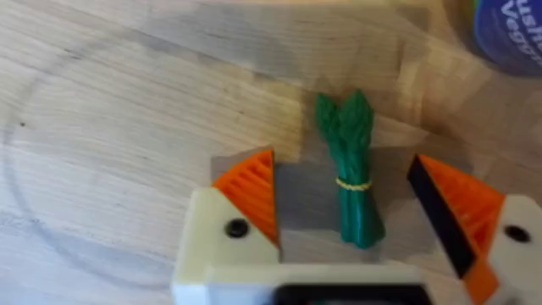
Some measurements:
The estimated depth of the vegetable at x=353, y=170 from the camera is eighteen centimetres.
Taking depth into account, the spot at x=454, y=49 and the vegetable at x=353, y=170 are nine centimetres apart.
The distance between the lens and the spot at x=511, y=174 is twenty centimetres.
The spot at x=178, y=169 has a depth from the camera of twenty centimetres.
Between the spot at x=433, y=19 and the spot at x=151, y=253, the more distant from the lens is the spot at x=151, y=253.
